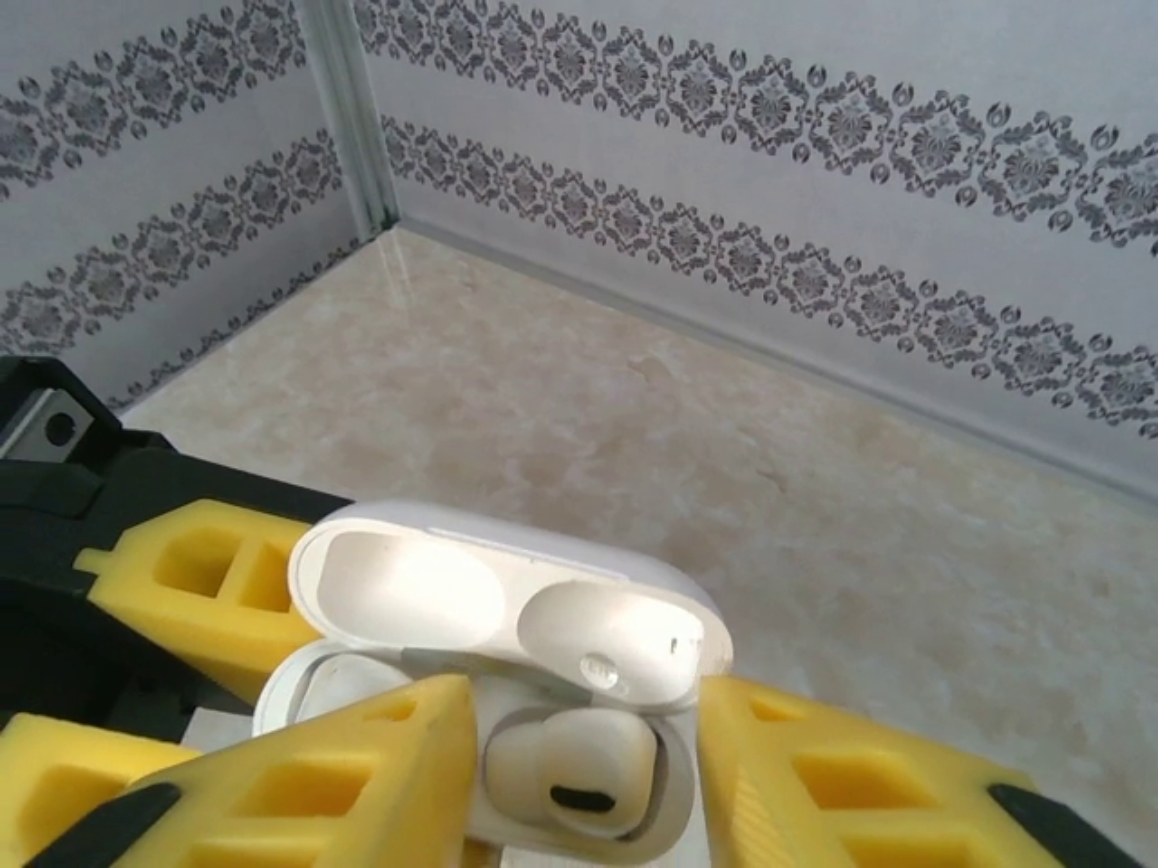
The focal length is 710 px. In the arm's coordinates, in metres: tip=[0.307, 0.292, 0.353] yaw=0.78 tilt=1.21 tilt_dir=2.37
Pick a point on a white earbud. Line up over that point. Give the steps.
White earbud: pixel (576, 769)
Where the gripper would land: (584, 710)
Offset right in the image ≈ -0.001 m
Offset up in the image ≈ -0.008 m
Image right, in the arm's axes = (cos(yaw), sin(yaw)) = (cos(0.78), sin(0.78)) = (0.711, 0.703)
Image up, in the arm's axes = (-sin(yaw), cos(yaw)) = (-0.703, 0.711)
Move = offset right × image right + offset up × image up = -0.001 × (0.711, 0.703) + (-0.008) × (-0.703, 0.711) = (0.005, -0.006) m
Goal = tip + move = (0.307, 0.292) + (0.005, -0.006) = (0.312, 0.286) m
Length of the move = √(0.005² + (-0.006)²) = 0.008 m
Lined up before the move (within 0.02 m)? 0.008 < 0.02, so yes
